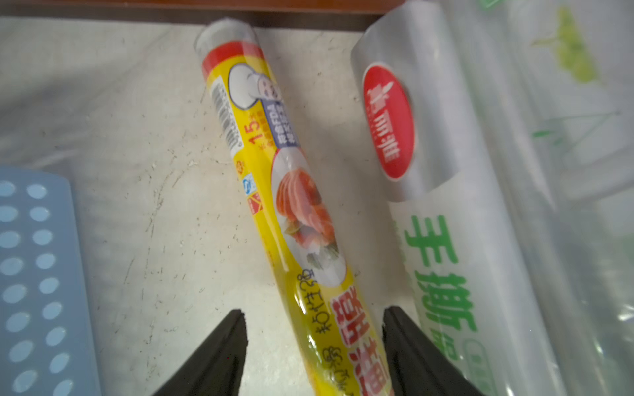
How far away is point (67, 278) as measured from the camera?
156mm

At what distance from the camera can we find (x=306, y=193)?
11.5 centimetres

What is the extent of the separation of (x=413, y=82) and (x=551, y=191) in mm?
69

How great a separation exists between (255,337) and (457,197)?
13.8 cm

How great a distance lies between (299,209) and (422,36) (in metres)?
0.09

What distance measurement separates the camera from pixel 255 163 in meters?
0.12

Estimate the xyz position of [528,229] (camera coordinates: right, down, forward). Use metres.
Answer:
(0.094, 0.015, 0.096)

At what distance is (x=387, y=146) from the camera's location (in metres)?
0.11

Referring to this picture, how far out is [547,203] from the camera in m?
0.09

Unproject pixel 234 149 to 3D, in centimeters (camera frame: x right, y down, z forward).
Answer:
(-4.3, -2.3, 12.2)

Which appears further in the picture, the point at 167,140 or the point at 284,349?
the point at 167,140

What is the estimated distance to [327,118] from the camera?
5.84 inches

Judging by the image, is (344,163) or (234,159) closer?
(234,159)

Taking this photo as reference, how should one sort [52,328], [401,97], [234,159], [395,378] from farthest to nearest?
[52,328]
[234,159]
[401,97]
[395,378]

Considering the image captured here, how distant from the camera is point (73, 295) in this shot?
156 millimetres

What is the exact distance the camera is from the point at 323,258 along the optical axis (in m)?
0.11

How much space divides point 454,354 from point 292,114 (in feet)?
0.48
